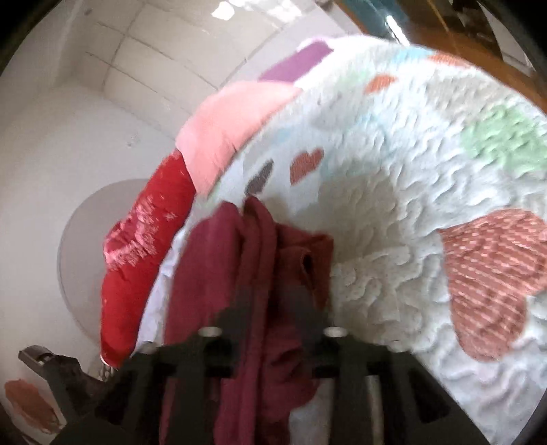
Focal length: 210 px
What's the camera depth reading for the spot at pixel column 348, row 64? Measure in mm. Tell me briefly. Around 334 millimetres.
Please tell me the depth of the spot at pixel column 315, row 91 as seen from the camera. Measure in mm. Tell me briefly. 394 millimetres.
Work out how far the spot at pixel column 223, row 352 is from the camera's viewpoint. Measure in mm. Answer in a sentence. I'd say 71 millimetres.
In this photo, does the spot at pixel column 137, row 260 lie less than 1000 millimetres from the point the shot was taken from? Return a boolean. True
